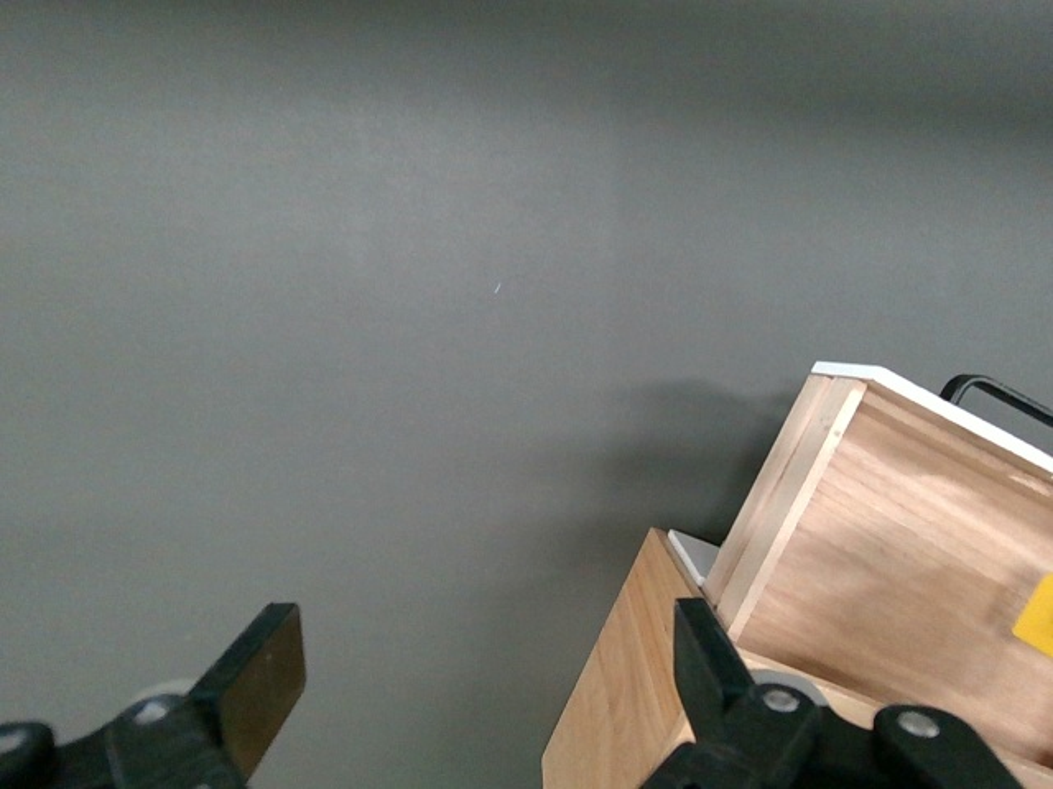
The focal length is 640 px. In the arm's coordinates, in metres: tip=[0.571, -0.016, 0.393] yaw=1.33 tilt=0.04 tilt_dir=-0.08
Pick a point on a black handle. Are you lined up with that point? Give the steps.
Black handle: pixel (960, 385)
Going straight down, the gripper lands at: (517, 412)
Error right in the picture ~ 0.297 m
Error up in the picture ~ 0.034 m
Picture right, in the arm's axes = (cos(yaw), sin(yaw)) = (cos(1.33), sin(1.33)) = (0.238, 0.971)
Picture up, in the arm's axes = (-sin(yaw), cos(yaw)) = (-0.971, 0.238)
Move = error right * picture right + error up * picture up = 0.297 * (0.238, 0.971) + 0.034 * (-0.971, 0.238) = (0.038, 0.296) m
New position = tip + move = (0.571, -0.016) + (0.038, 0.296) = (0.609, 0.280) m
Length of the move = sqrt(0.038**2 + 0.296**2) = 0.298 m
Lined up (within 0.02 m)? 0.298 >= 0.02, so no
